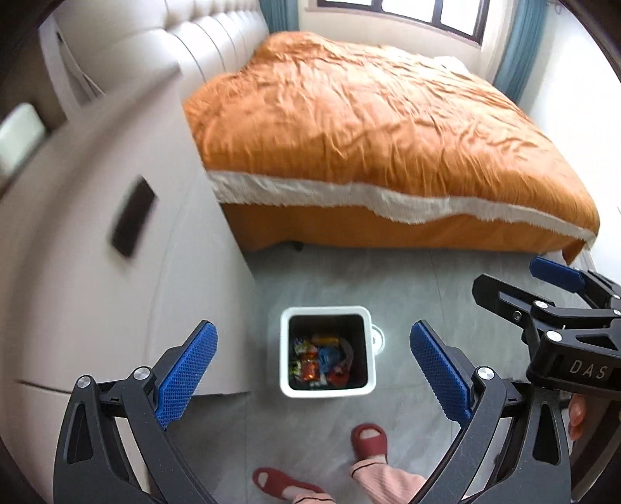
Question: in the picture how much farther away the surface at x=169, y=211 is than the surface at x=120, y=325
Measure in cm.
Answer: 8

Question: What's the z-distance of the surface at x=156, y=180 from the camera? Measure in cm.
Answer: 20

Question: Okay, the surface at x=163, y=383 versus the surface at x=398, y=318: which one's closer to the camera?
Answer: surface at x=163, y=383

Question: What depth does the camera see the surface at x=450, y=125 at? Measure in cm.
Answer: 58

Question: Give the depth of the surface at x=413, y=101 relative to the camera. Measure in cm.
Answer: 64

